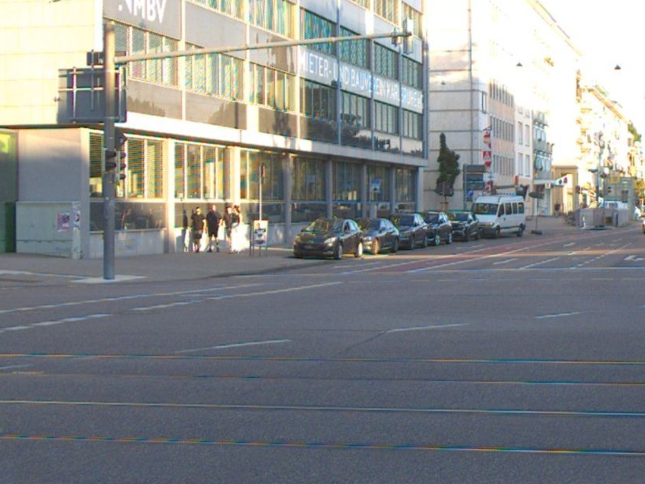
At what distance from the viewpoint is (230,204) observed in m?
51.0

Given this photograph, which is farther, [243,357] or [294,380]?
[243,357]

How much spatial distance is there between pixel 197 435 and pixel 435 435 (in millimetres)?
1621

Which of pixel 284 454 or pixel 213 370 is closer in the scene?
pixel 284 454

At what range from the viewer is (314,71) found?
64.2 metres

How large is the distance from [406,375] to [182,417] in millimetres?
2654

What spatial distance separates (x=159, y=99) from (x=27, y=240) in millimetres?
7381

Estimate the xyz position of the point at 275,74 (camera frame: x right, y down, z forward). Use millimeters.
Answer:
(-2170, -7386, 59493)

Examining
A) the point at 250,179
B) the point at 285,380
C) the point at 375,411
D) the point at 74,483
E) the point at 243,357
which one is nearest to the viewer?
the point at 74,483

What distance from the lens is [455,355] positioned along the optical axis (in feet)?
42.0

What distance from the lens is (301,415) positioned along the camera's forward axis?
9.33 m

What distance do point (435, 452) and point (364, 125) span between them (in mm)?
66507

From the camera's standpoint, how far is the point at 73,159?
42980 mm

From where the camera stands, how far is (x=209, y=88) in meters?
52.0

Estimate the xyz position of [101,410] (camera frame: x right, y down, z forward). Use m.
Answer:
(-1.65, 1.20, 9.93)

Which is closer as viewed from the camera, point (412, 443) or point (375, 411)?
point (412, 443)

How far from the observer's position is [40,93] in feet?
141

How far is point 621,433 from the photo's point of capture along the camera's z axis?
8.22 meters

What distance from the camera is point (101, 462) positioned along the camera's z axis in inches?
307

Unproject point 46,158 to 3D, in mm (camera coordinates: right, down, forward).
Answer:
(-9003, -2622, 43228)

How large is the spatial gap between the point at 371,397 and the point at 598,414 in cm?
189

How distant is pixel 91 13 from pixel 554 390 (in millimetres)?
34462

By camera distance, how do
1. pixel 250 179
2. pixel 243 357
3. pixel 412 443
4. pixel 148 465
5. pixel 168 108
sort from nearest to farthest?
pixel 148 465, pixel 412 443, pixel 243 357, pixel 168 108, pixel 250 179
